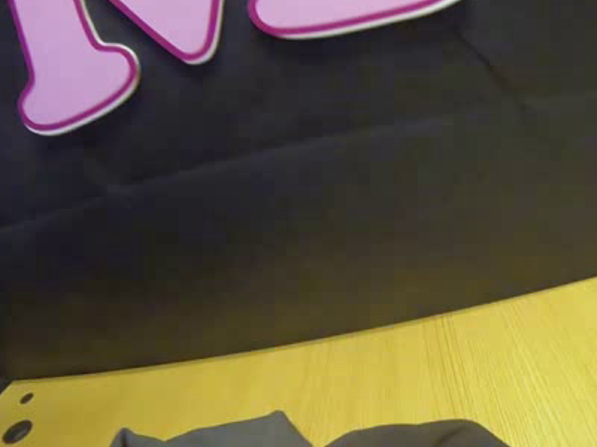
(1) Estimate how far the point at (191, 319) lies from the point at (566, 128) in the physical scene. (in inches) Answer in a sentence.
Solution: My estimate is 16.6 inches.
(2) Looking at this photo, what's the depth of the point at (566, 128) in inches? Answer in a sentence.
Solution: It's roughly 13.4 inches from the lens.
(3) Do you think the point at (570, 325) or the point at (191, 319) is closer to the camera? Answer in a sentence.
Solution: The nearer one is the point at (570, 325).
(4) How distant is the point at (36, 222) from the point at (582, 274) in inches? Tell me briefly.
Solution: Looks like 21.9 inches.
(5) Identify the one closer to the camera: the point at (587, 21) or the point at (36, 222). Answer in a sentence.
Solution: The point at (587, 21) is closest.
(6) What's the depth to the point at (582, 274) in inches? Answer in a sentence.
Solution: It's 17.1 inches away.
